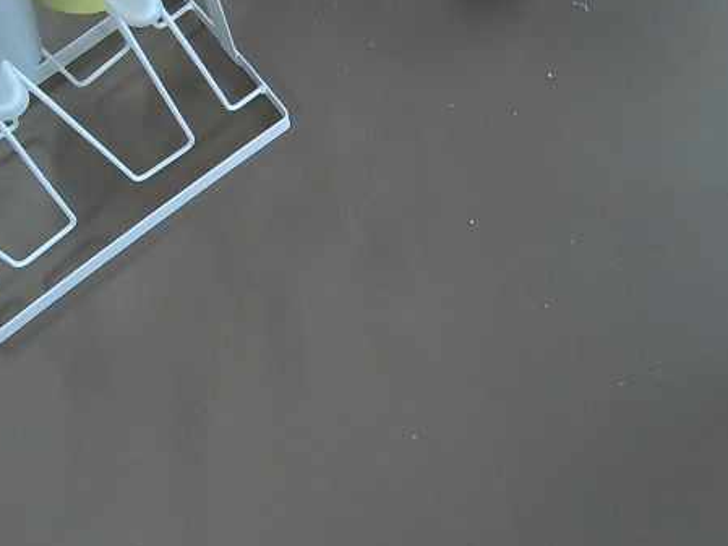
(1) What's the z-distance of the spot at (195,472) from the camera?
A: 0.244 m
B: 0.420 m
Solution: B
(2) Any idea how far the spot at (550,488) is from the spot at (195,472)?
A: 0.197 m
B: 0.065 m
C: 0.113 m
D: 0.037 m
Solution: A
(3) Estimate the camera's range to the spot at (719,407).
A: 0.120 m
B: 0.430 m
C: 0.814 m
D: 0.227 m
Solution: B
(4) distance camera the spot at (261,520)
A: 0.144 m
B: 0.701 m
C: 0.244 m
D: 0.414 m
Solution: D
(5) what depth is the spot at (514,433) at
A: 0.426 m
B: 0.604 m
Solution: A
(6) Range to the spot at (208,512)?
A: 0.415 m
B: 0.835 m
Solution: A
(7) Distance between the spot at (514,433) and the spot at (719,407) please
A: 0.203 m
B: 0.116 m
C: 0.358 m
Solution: B
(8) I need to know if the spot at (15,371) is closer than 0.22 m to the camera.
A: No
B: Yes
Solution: A
